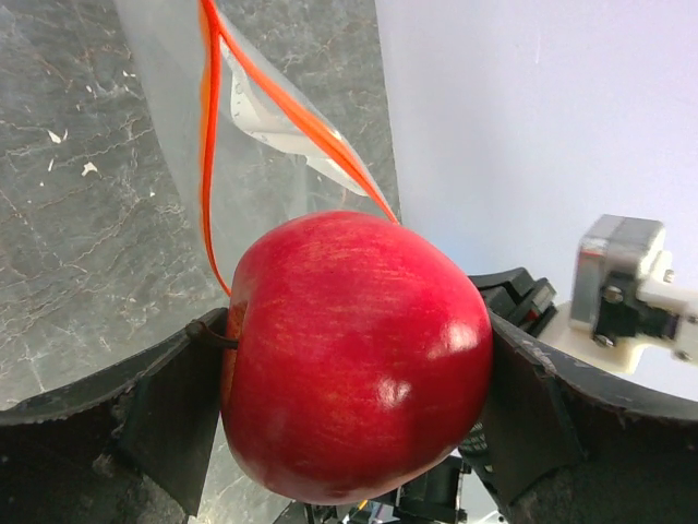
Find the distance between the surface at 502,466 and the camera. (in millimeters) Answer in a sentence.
The camera sees the surface at 502,466 at a depth of 116 millimeters.
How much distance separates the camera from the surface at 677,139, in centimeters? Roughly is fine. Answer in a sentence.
The distance from the camera to the surface at 677,139 is 55 centimeters.
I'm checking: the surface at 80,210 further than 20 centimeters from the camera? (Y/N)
Y.
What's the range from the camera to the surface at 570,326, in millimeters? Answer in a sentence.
Looking through the camera, the surface at 570,326 is about 170 millimeters away.
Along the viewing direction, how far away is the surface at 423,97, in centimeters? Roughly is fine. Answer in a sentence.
In camera coordinates, the surface at 423,97 has a depth of 68 centimeters.
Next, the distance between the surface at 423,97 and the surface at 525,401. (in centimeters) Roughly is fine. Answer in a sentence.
Measured point to point, the surface at 423,97 and the surface at 525,401 are 66 centimeters apart.
